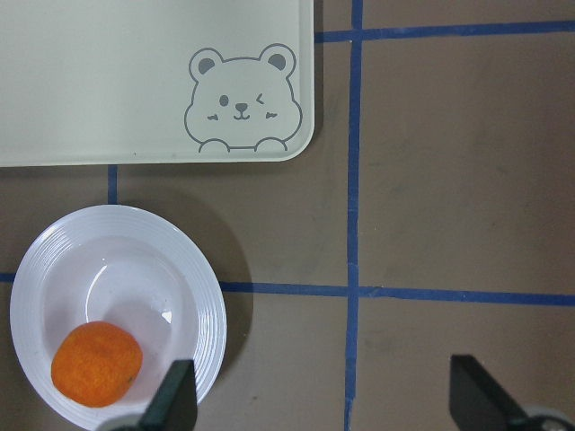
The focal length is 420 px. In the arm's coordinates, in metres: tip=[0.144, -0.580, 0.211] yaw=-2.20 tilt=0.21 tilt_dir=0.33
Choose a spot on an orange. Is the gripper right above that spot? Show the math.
Orange: pixel (96, 363)
Spot straight below the gripper: (346, 277)
Offset right in the picture ≈ -0.216 m
Offset up in the picture ≈ -0.067 m
Picture right, in the arm's axes = (cos(yaw), sin(yaw)) = (cos(-2.20), sin(-2.20)) = (-0.589, -0.808)
Picture up, in the arm's axes = (-sin(yaw), cos(yaw)) = (0.808, -0.589)
Move = offset right · picture right + offset up · picture up = -0.216 · (-0.589, -0.808) + (-0.067) · (0.808, -0.589) = (0.073, 0.214) m
New position = tip + move = (0.144, -0.580) + (0.073, 0.214) = (0.217, -0.366) m
Length of the move = √(0.073² + 0.214²) = 0.226 m
Lined up (within 0.02 m)? 0.226 ≥ 0.02, so no
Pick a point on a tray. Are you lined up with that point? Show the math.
Tray: pixel (110, 81)
Spot straight below the gripper: (346, 277)
Offset right in the picture ≈ -0.227 m
Offset up in the picture ≈ 0.198 m
Picture right, in the arm's axes = (cos(yaw), sin(yaw)) = (cos(-2.20), sin(-2.20)) = (-0.589, -0.808)
Picture up, in the arm's axes = (-sin(yaw), cos(yaw)) = (0.808, -0.589)
Move = offset right · picture right + offset up · picture up = -0.227 · (-0.589, -0.808) + 0.198 · (0.808, -0.589) = (0.294, 0.067) m
New position = tip + move = (0.144, -0.580) + (0.294, 0.067) = (0.438, -0.513) m
Length of the move = √(0.294² + 0.067²) = 0.302 m
Lined up (within 0.02 m)? 0.302 ≥ 0.02, so no
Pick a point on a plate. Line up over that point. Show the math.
Plate: pixel (114, 264)
Spot straight below the gripper: (346, 277)
Offset right in the picture ≈ -0.227 m
Offset up in the picture ≈ 0.015 m
Picture right, in the arm's axes = (cos(yaw), sin(yaw)) = (cos(-2.20), sin(-2.20)) = (-0.589, -0.808)
Picture up, in the arm's axes = (-sin(yaw), cos(yaw)) = (0.808, -0.589)
Move = offset right · picture right + offset up · picture up = -0.227 · (-0.589, -0.808) + 0.015 · (0.808, -0.589) = (0.146, 0.175) m
New position = tip + move = (0.144, -0.580) + (0.146, 0.175) = (0.290, -0.405) m
Length of the move = √(0.146² + 0.175²) = 0.228 m
Lined up before the move (within 0.02 m)? 0.228 ≥ 0.02, so no
